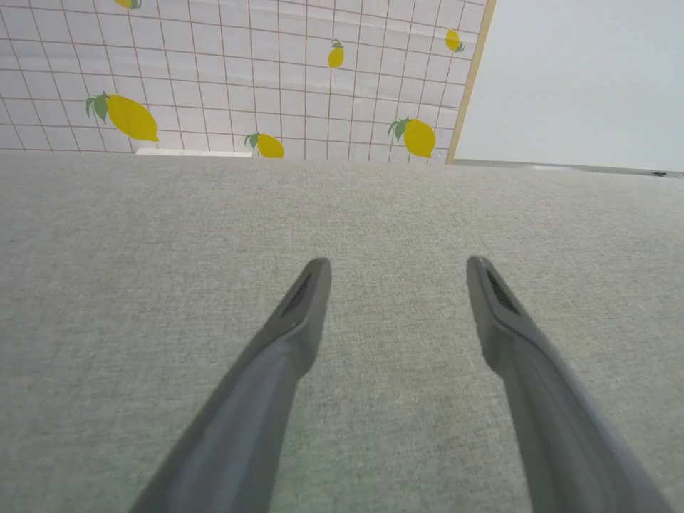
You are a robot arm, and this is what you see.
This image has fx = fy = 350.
Operator: which of the spot at 605,67 and the spot at 317,427 does the camera see from farther away
[1] the spot at 317,427
[2] the spot at 605,67
Robot: 2
Operator: what is distance of the spot at 93,59 to the camera
[1] 1403 millimetres
[2] 656 millimetres
Robot: 2
Operator: How much distance separates the camera from the spot at 553,234?
[1] 233 millimetres
[2] 1687 millimetres
[3] 451 millimetres
[4] 872 millimetres
Robot: 1
Operator: How far off is the spot at 48,160 from whoever took this picture?
[1] 269 millimetres
[2] 530 millimetres
Robot: 1
Operator: Is the spot at 128,95 out past 290 millimetres from the camera?
[1] No
[2] Yes
Robot: 2
Operator: Looking at this photo, what's the depth of the spot at 48,373?
[1] 388 millimetres
[2] 227 millimetres
[3] 133 millimetres
Robot: 3
Operator: What's the distance between the spot at 48,373 and the spot at 48,160?
[1] 207 millimetres
[2] 107 millimetres
[3] 55 millimetres
Robot: 1
Operator: How far would I have to move to get from the spot at 553,234 to the spot at 93,59 in a straight line?
[1] 806 millimetres
[2] 408 millimetres
[3] 1593 millimetres
[4] 3147 millimetres
Robot: 1
